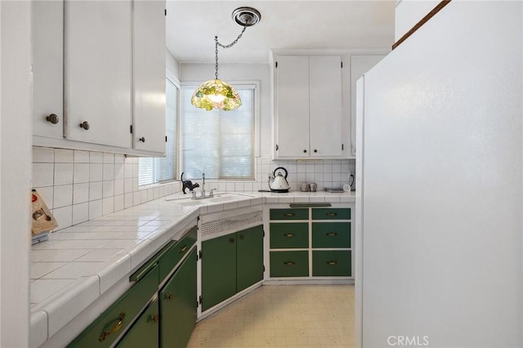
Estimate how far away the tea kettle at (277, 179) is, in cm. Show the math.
Endpoints: (279, 166), (279, 192)
Physical size ≈ 29.3 cm
Size in pixels = 192 - 166 = 26 px
Focal length ≈ 240 px
Distance = focal length * physical size / size in pixels = 240 * 29.3 / 26 = 270.5 cm
